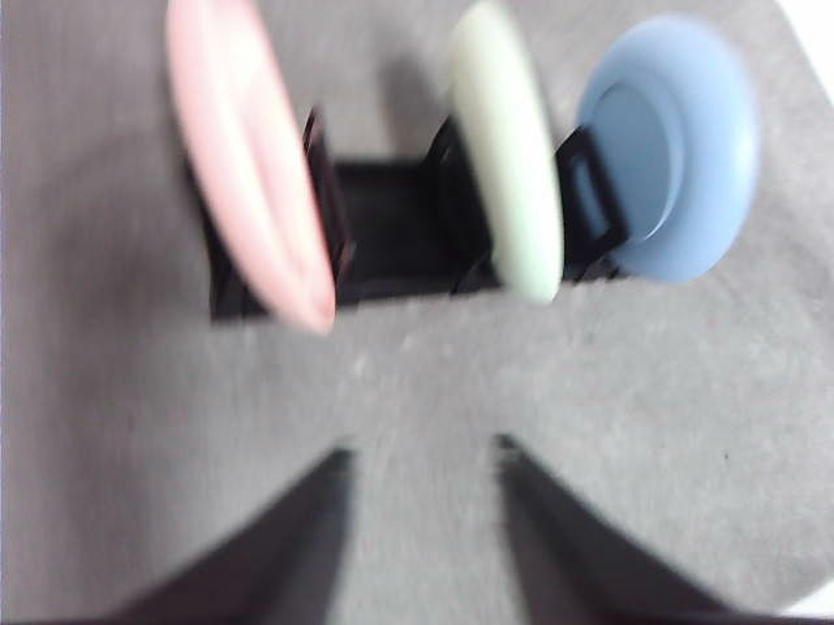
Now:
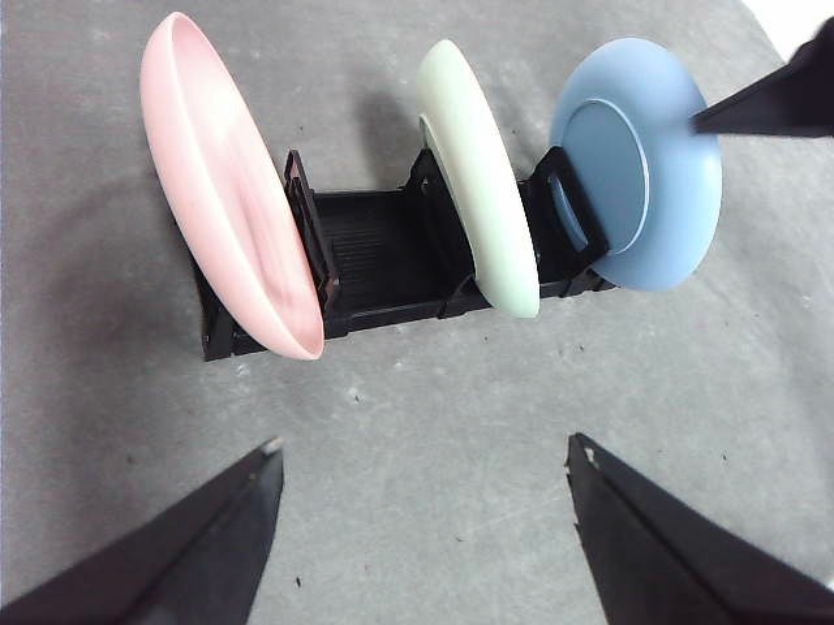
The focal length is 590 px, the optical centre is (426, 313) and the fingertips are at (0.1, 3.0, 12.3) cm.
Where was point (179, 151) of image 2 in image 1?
[204, 92]
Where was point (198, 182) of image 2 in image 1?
[222, 128]
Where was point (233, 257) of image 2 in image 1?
[254, 211]
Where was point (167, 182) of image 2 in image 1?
[188, 125]
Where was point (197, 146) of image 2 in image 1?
[223, 92]
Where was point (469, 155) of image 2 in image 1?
[502, 124]
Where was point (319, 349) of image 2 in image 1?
[331, 317]
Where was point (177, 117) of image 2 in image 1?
[204, 56]
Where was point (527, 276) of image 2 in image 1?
[549, 256]
